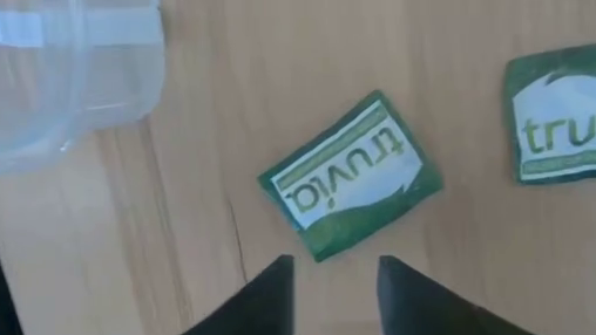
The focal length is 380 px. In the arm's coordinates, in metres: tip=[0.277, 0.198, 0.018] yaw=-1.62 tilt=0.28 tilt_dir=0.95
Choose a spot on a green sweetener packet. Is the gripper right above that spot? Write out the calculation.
Green sweetener packet: at (360, 173)
Spot straight below the gripper: (343, 250)
Gap right in the picture ≈ 0.005 m
Gap up in the picture ≈ 0.026 m
Picture right, in the arm's axes = (cos(yaw), sin(yaw)) = (cos(-1.62), sin(-1.62)) = (-0.049, -0.999)
Picture up, in the arm's axes = (-sin(yaw), cos(yaw)) = (0.999, -0.049)
Move = gap right × picture right + gap up × picture up = 0.005 × (-0.049, -0.999) + 0.026 × (0.999, -0.049) = (0.026, -0.006) m
Target = tip + move = (0.277, 0.198) + (0.026, -0.006) = (0.303, 0.192) m
Length of the move = √(0.026² + (-0.006)²) = 0.027 m
Lined up (within 0.02 m)? 0.027 ≥ 0.02, so no
